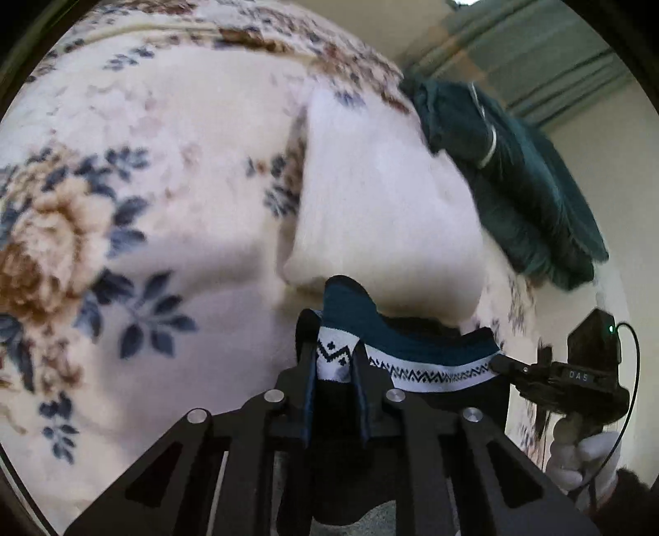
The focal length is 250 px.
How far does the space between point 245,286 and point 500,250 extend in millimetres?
629

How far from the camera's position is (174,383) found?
0.110 meters

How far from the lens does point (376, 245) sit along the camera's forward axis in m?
0.182

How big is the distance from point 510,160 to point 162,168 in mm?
532

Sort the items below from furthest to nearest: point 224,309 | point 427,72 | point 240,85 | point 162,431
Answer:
point 427,72, point 240,85, point 224,309, point 162,431

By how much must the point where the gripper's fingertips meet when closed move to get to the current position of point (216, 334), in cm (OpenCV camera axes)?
(-6.5, -0.3, 0.3)

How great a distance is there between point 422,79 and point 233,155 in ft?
2.297

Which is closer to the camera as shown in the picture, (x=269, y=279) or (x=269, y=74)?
(x=269, y=279)

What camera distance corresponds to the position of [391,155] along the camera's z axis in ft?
0.736

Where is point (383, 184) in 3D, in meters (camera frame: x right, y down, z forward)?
(0.046, -0.081, 0.201)

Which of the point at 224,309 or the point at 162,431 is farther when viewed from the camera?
the point at 224,309

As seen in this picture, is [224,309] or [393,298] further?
[393,298]

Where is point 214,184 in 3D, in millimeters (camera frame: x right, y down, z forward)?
(-83, -68, 161)

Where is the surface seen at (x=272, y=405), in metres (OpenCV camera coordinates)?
(-0.018, 0.039, 0.070)

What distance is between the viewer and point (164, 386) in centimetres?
10.6

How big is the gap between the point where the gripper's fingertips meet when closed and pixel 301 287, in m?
0.055

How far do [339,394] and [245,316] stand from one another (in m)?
0.077

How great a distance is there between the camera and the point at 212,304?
138 mm

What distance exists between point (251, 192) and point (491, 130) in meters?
0.466

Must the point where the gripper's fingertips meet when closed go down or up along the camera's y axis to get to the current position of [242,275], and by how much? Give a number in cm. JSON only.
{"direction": "up", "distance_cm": 3.7}

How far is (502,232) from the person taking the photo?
0.474 m

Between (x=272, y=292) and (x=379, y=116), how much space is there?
0.353m

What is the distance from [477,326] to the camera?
0.339 meters

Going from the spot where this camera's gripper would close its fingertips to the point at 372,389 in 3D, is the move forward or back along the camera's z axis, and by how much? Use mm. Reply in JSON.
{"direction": "back", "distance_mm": 49}

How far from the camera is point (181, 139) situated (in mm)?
149

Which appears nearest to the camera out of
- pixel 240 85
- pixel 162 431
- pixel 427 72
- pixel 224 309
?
pixel 162 431

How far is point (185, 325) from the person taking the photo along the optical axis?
12.4 centimetres
